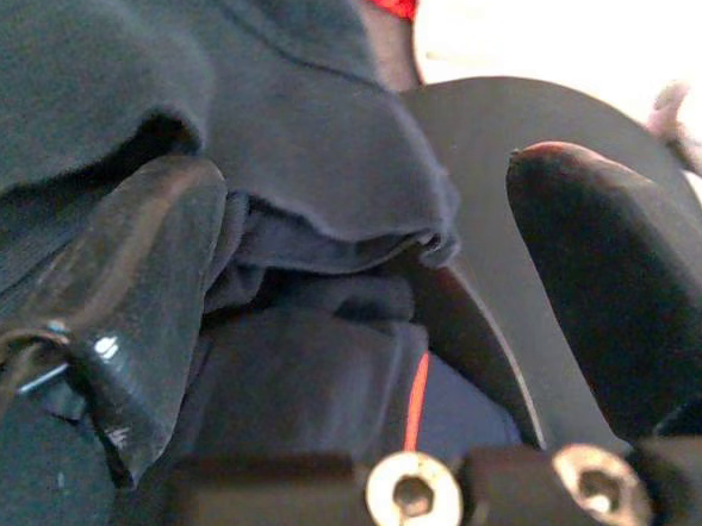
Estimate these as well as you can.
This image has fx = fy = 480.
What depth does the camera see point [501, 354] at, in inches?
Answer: about 10.6 in
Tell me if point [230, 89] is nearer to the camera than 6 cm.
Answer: no
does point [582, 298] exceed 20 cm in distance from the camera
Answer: no
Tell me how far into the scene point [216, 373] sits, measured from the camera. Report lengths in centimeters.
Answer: about 14.8 cm
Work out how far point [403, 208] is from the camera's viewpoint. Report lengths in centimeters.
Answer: about 13.9 cm
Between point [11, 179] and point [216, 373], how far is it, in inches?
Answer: about 3.3 in
